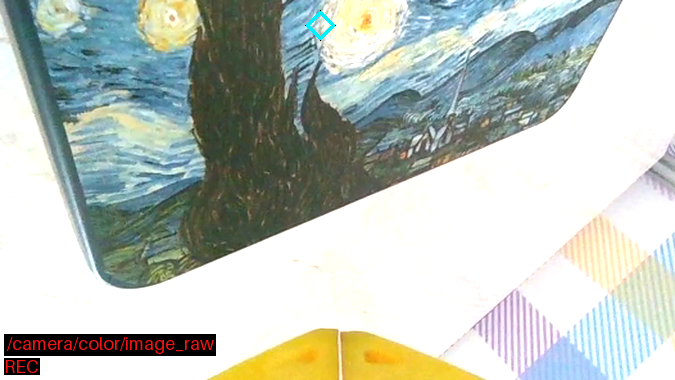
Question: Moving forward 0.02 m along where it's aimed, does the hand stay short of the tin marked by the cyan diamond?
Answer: yes

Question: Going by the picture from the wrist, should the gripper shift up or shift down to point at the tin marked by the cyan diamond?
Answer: up

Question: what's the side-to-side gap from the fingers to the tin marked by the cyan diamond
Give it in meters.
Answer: left: 0.004

